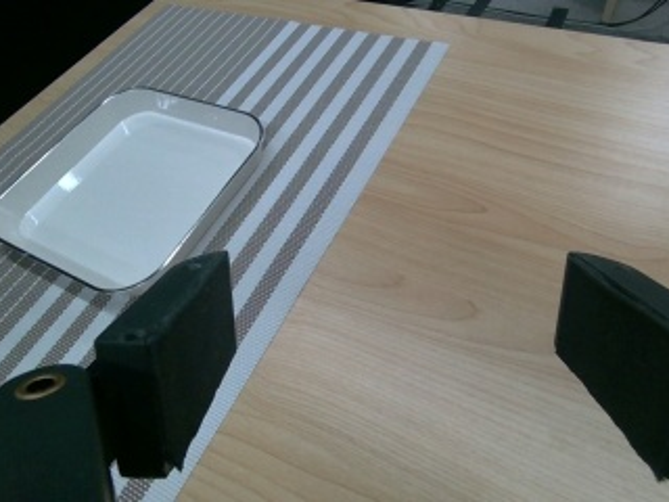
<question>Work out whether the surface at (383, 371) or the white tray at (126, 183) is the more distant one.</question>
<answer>white tray at (126, 183)</answer>
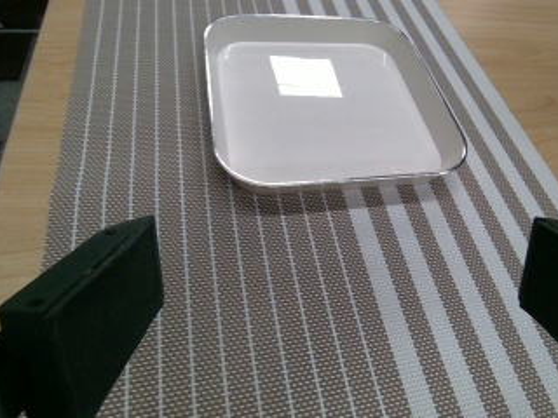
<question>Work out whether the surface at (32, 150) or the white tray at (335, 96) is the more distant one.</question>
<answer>white tray at (335, 96)</answer>
